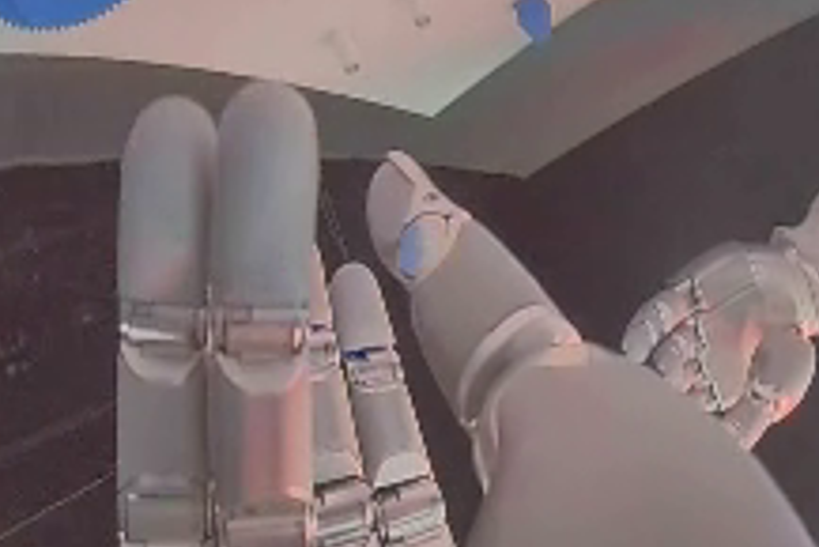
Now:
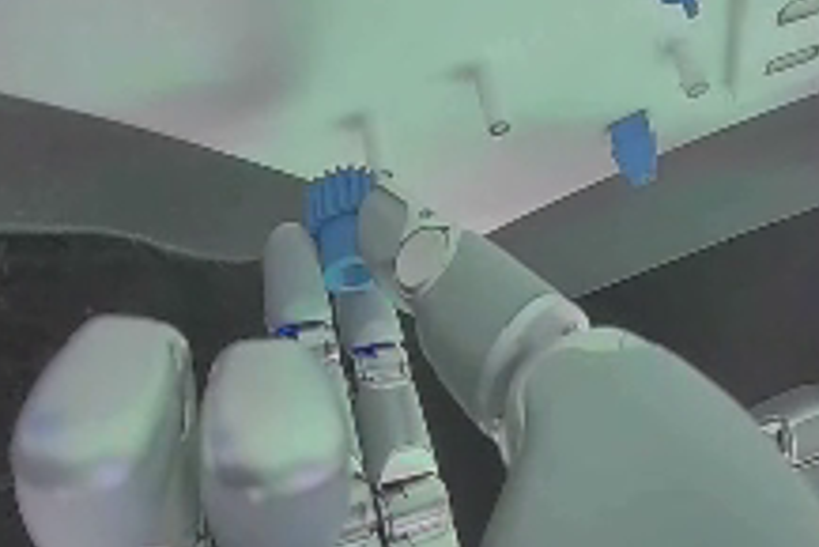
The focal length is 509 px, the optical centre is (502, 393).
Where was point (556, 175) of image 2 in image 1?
[482, 51]
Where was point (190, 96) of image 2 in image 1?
[220, 40]
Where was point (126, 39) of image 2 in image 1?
[183, 11]
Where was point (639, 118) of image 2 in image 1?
out of view
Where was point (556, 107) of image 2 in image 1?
out of view
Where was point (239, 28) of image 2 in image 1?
out of view
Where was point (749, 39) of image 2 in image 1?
out of view
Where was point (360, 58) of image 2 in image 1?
out of view
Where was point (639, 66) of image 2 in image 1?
out of view
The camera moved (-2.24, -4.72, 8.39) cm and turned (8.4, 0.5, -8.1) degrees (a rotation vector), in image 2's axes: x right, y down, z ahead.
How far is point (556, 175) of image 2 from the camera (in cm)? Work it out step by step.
Same point in image 1: (482, 51)
Lens distortion: too large to triangulate
Depth by eye ~ 26.8 cm
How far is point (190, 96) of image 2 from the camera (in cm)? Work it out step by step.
Same point in image 1: (220, 40)
Lens distortion: too large to triangulate
Depth by eye ~ 11.8 cm
